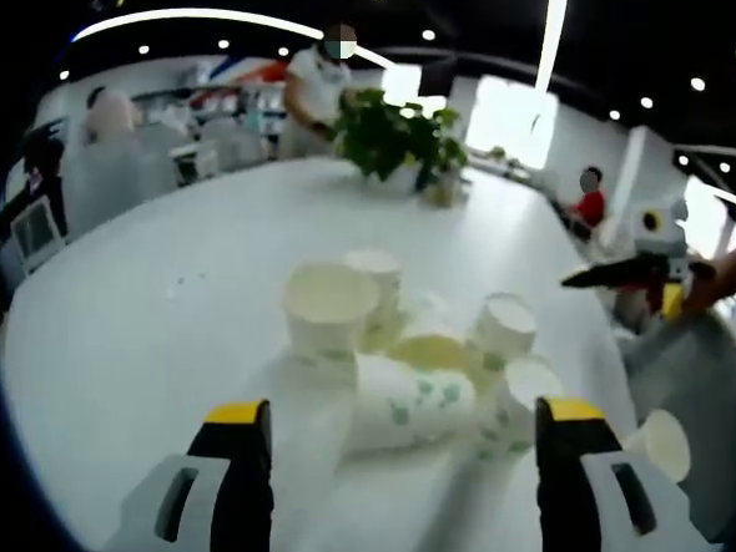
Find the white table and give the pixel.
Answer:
(157, 332)

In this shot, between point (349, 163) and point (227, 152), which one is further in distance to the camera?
point (227, 152)

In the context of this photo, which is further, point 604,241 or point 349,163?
point 604,241

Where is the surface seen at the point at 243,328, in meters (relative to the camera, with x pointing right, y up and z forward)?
(-0.134, -0.054, 0.259)

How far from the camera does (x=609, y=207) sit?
324.1 cm

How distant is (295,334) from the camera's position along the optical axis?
18.4 centimetres

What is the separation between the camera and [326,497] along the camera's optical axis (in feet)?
0.432

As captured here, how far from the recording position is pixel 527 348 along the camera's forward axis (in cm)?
17.5

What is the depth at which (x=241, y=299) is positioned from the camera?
29.7cm

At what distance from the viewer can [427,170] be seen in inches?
26.50

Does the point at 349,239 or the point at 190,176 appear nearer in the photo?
the point at 349,239

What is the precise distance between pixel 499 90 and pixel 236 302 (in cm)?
542.8

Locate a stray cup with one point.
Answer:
[660,444]

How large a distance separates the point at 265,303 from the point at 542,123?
17.574 feet

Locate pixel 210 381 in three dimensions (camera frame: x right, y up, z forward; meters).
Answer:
(-0.146, -0.092, 0.196)

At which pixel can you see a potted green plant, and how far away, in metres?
(394, 132), 0.554 metres

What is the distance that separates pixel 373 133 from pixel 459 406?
609mm

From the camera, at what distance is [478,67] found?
3.542 meters

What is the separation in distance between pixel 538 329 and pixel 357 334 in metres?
0.264

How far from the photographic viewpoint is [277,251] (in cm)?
40.3
